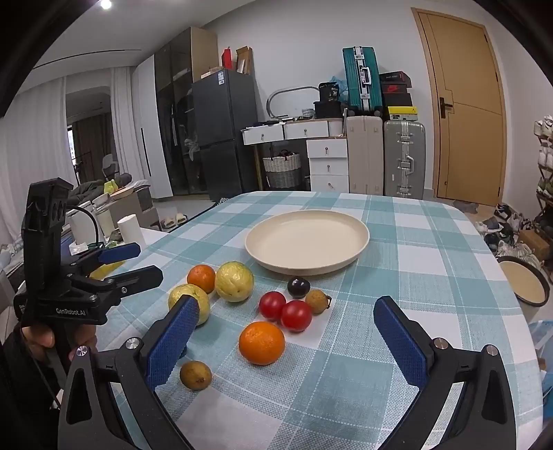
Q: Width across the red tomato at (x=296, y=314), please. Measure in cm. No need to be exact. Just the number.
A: 3
